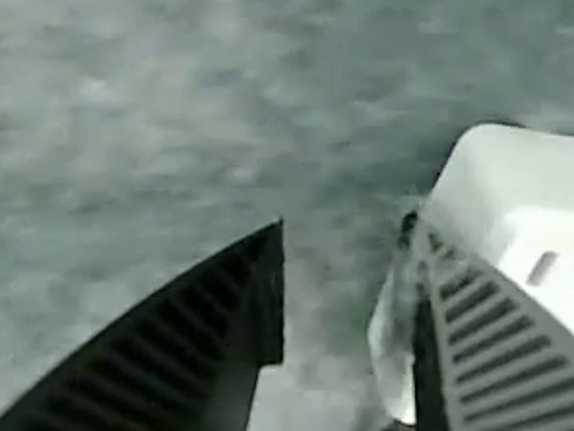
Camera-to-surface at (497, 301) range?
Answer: 4.2 inches.
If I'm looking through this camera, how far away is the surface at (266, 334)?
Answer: 5.0 inches.
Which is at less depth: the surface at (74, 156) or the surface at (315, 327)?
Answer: The surface at (74, 156).
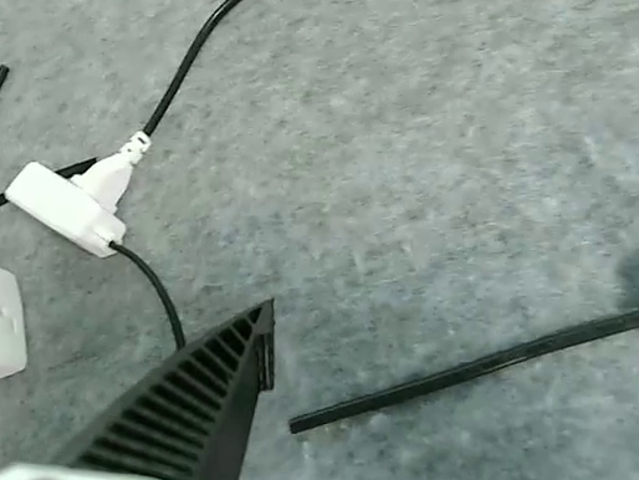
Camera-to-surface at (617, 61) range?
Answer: 8.7 inches.
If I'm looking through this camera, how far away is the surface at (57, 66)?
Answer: 11.9 inches.
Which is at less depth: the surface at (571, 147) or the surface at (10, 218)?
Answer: The surface at (571, 147).
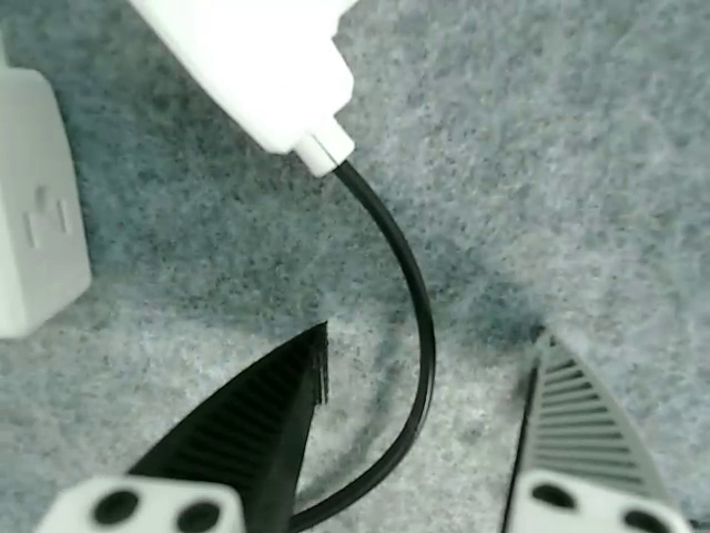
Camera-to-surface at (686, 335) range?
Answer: 4.6 inches.
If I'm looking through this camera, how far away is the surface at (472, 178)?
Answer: 4.2 inches.
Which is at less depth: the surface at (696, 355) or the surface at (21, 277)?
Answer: The surface at (21, 277).
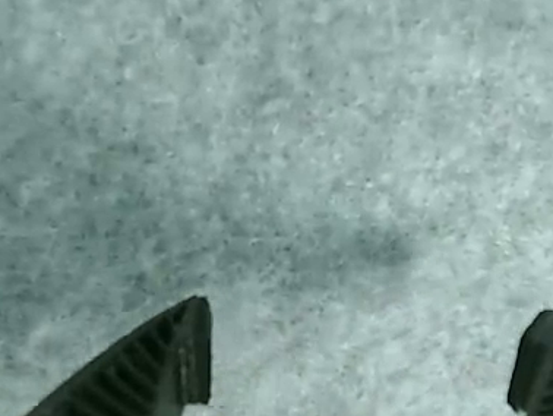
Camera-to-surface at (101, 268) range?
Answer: 5.5 inches.
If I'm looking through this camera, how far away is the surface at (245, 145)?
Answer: 5.4 inches.
